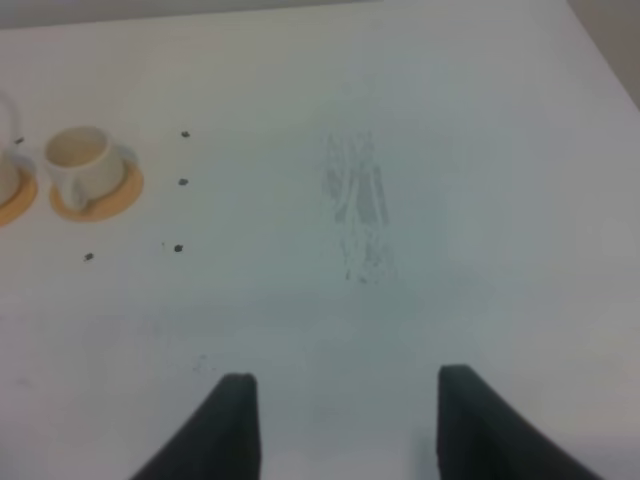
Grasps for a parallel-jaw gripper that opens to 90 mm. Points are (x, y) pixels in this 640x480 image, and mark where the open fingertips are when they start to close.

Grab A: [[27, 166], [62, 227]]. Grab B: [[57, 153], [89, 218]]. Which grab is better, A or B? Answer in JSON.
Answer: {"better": "B", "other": "slips"}

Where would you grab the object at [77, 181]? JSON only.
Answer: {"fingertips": [[42, 194], [136, 160]]}

